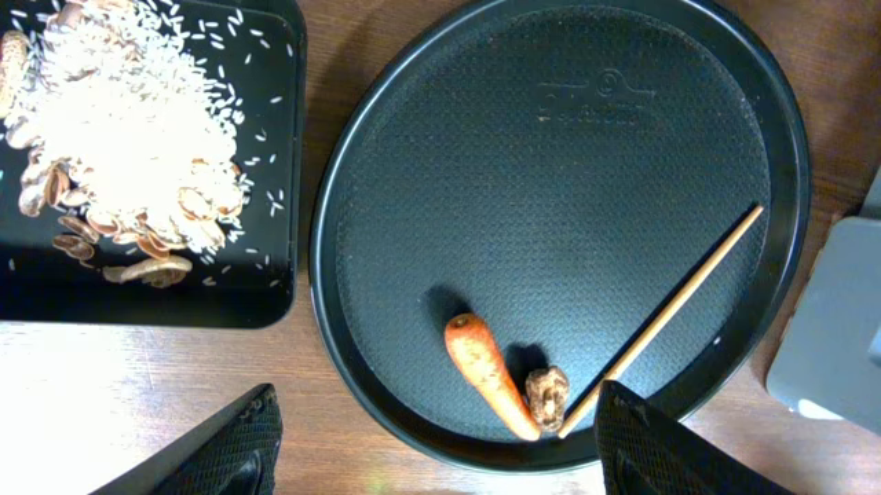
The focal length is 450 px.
How far must the fingertips go to be at the black tray at <573, 135> (centimetres)? Answer: ~24.7cm
